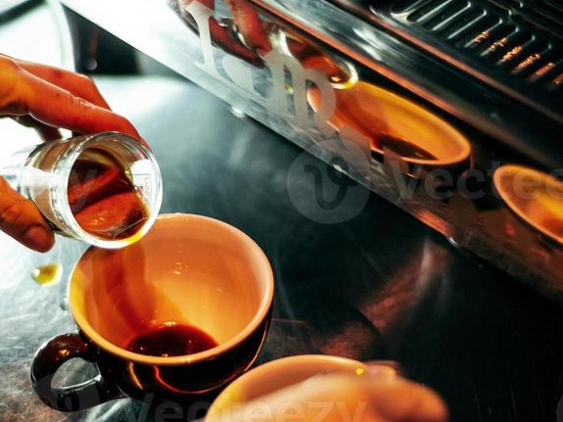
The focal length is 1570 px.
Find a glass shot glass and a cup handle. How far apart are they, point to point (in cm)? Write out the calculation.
Glass shot glass: at (93, 187), depth ≈ 64.8 cm
Cup handle: at (69, 393), depth ≈ 61.9 cm
Difference in the image plane ≈ 8.2 cm
Depth difference = 64.8 − 61.9 = 2.9 cm
Distance = √(difference in the image plane² + depth difference²) = √(8.2² + 2.9²) = 8.7 cm
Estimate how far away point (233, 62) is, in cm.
63.6
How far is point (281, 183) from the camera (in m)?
0.770
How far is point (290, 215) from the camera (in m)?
0.748
